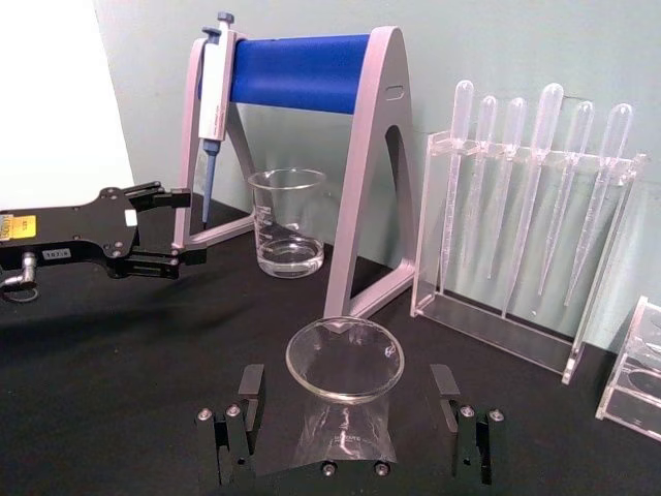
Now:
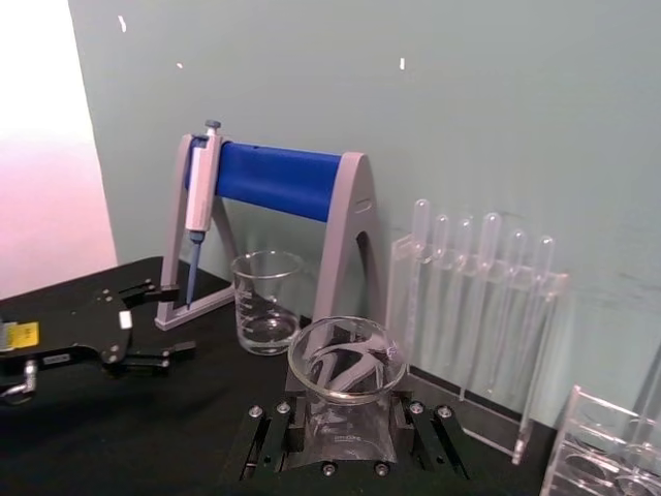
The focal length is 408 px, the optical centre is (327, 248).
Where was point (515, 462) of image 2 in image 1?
[565, 381]
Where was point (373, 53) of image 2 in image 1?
out of view
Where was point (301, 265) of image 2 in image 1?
[323, 181]
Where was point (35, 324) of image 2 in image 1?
[33, 217]
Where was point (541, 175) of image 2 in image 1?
[616, 40]
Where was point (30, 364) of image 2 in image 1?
[28, 256]
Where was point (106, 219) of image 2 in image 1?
[125, 158]
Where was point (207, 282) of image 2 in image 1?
[225, 212]
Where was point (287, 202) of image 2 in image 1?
[308, 96]
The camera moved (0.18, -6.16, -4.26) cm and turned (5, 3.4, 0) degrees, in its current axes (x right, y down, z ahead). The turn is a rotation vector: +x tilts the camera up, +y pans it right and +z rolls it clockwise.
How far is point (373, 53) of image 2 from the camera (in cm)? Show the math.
Same point in image 1: out of view, so can't triangulate
Estimated depth ≈ 44.3 cm
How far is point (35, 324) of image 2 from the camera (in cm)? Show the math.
Same point in image 1: (33, 217)
Lens distortion: small
With the camera's turn undone = (33, 217) rotated by (-5, -3.4, 0) degrees = (-5, 252)
Parallax in y = 252 − 324 = -72 px
Pixels from centre = 252 − 248 = 4 px
Depth = (focal length × move down − pixels from centre × move ahead) ÷ parallax = (408 × (-6.16) − 4 × (-4.26)) ÷ (-72) = (-2513.28 − (-17.04)) ÷ (-72) = -2496.24 ÷ (-72) = 34.7 cm
